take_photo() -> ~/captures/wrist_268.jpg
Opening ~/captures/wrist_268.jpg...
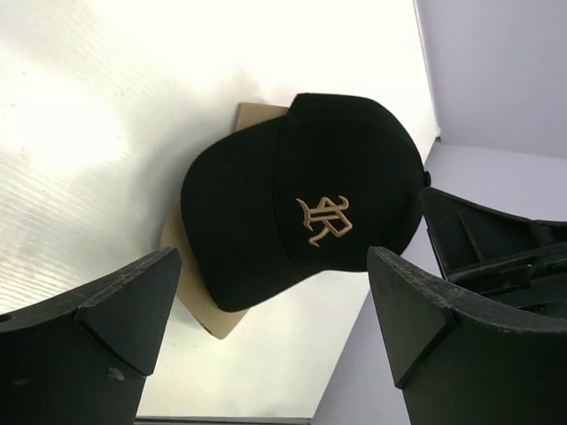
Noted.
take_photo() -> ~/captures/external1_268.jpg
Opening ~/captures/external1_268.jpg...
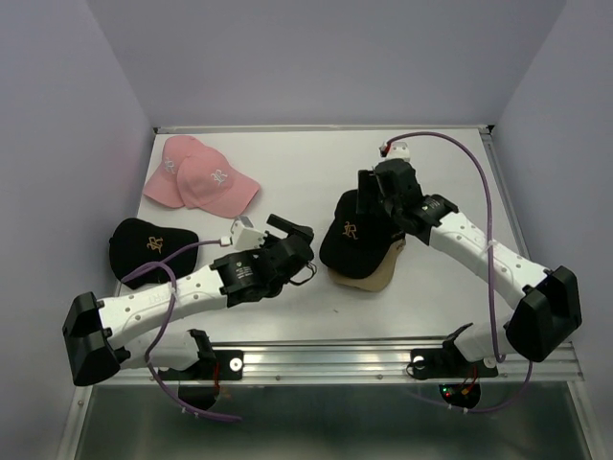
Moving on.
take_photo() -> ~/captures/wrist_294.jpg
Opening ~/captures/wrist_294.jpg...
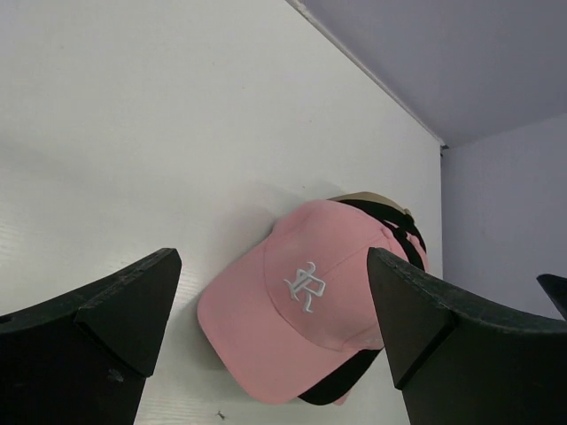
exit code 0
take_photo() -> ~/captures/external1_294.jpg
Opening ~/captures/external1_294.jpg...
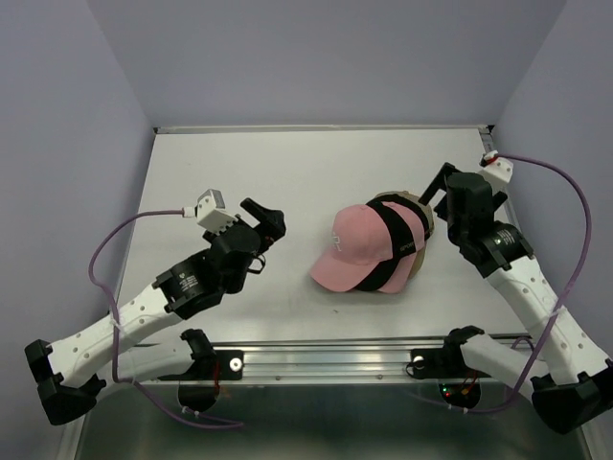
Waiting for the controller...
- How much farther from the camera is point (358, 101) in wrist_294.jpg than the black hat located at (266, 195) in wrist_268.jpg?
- 394 millimetres
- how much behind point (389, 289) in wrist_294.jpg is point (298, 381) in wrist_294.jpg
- 235 millimetres
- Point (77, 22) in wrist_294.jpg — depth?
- 350 millimetres
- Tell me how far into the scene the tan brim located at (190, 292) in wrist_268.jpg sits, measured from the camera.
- 280 millimetres
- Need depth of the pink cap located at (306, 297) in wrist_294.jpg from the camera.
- 356 millimetres
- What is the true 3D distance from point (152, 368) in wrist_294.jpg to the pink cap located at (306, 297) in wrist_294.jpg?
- 244 millimetres
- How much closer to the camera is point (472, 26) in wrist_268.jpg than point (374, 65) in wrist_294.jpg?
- 136 millimetres
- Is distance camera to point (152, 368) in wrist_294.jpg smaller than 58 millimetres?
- nope
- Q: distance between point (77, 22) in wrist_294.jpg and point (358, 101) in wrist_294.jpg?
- 484 millimetres
